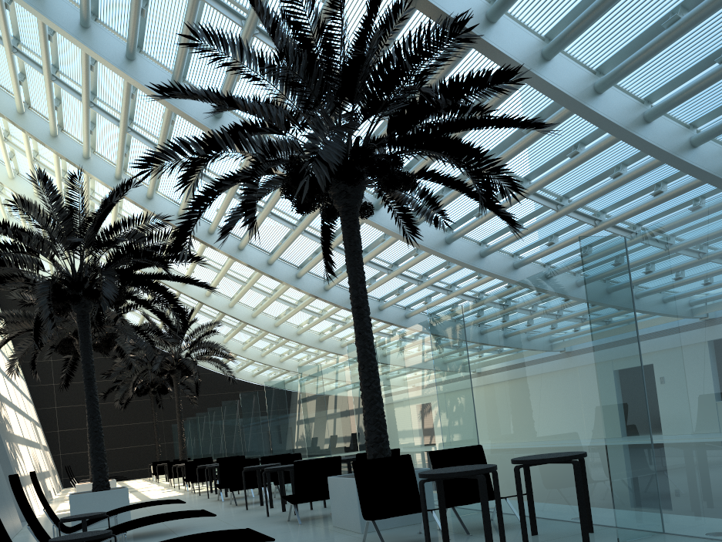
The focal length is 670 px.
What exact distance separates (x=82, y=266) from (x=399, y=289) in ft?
33.8

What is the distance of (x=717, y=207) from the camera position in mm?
5287

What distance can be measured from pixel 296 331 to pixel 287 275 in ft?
21.1

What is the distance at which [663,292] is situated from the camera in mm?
5705

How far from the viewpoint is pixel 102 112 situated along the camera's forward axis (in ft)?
56.2

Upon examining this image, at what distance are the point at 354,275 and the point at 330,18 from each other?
290cm

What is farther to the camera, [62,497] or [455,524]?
[62,497]

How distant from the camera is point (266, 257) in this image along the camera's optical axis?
68.3 ft

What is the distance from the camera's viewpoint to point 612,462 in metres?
5.51

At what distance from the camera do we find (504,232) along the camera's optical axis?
15.9 meters

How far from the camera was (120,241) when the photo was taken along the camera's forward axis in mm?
12336

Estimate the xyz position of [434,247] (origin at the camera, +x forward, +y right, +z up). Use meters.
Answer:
(15.95, 1.70, 0.53)

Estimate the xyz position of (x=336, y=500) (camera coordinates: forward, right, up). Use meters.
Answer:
(8.14, -0.32, -2.87)

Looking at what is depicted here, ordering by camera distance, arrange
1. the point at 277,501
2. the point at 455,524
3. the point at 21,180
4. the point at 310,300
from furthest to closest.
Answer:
the point at 21,180 > the point at 310,300 > the point at 277,501 > the point at 455,524

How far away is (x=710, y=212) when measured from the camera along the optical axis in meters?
5.34

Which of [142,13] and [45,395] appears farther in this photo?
[45,395]

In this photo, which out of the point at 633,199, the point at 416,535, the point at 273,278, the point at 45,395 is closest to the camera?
the point at 416,535

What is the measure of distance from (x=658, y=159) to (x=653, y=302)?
19.3 feet

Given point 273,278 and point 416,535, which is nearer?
point 416,535

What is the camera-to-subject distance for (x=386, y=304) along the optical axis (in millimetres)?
21241

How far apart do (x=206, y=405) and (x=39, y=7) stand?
86.6 ft

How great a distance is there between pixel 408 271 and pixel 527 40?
31.6ft

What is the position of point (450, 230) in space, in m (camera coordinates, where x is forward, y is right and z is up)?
(16.29, 2.11, 0.91)
